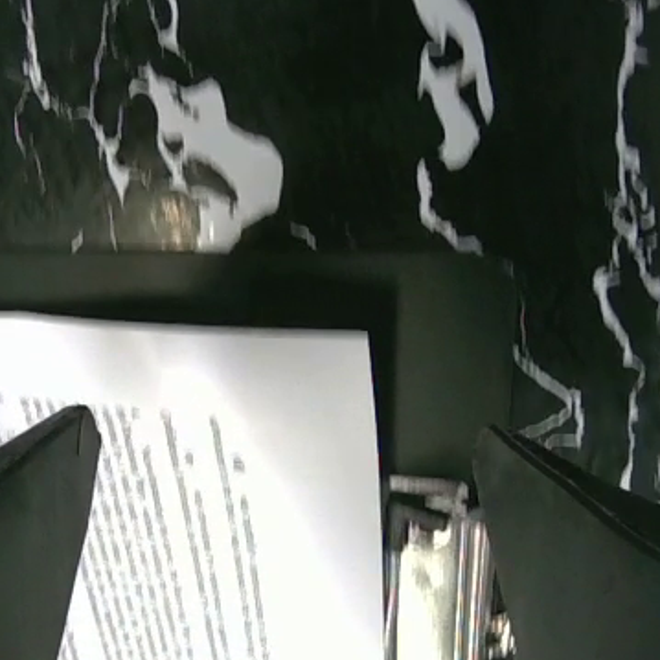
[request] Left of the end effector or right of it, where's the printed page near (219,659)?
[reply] left
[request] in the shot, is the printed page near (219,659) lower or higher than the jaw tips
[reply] lower
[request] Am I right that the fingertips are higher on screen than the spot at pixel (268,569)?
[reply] yes
